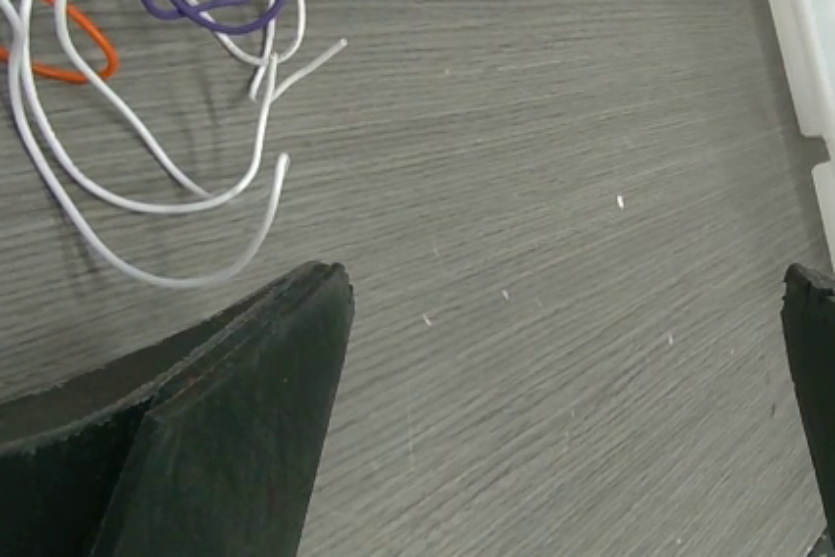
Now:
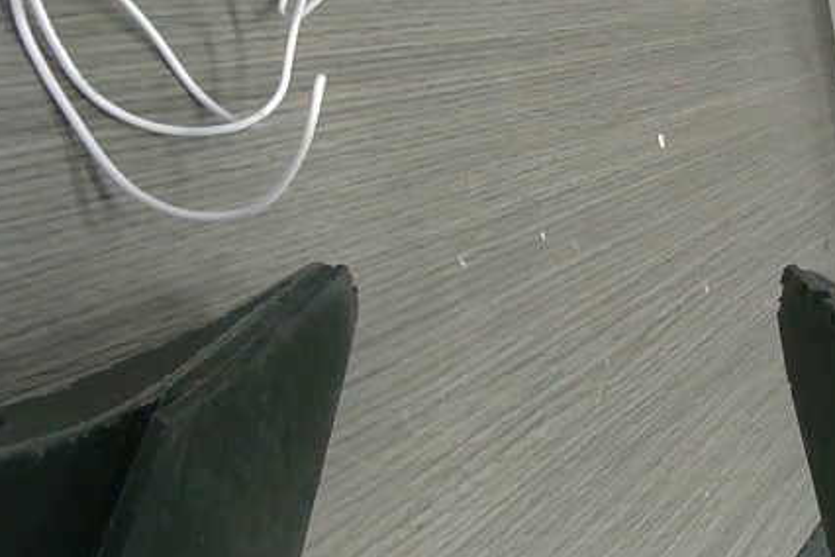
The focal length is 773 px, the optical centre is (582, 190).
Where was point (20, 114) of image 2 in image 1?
[18, 200]
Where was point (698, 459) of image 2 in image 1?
[669, 506]
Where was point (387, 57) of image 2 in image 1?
[352, 135]
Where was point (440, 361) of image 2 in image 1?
[407, 415]
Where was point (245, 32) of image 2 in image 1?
[221, 118]
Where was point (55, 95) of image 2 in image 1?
[50, 181]
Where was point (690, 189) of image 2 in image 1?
[651, 245]
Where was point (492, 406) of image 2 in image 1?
[460, 457]
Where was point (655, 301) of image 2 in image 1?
[619, 353]
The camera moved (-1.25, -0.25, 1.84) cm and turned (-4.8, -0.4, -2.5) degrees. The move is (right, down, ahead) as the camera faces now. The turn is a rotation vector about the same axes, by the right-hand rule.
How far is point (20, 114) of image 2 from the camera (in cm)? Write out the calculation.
Match in image 1: (18, 200)
Lens distortion: too large to triangulate
Estimated depth: about 14.0 cm
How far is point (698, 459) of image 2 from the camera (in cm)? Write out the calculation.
Match in image 1: (669, 506)
Lens distortion: small
Without the rotation = (669, 506) rotated by (4.8, 0.4, 2.5) degrees = (660, 436)
Disparity in x = 660 - 698 = -38 px
Pixels from centre = 660 - 582 = 78 px
Depth = (focal length * move right - pixels from centre * move ahead) / disparity = (773 * (-1.25) - 78 * 1.84) / (-38) = (-966.25 - 143.52) / (-38) = -1109.77 / (-38) = 29.2 cm
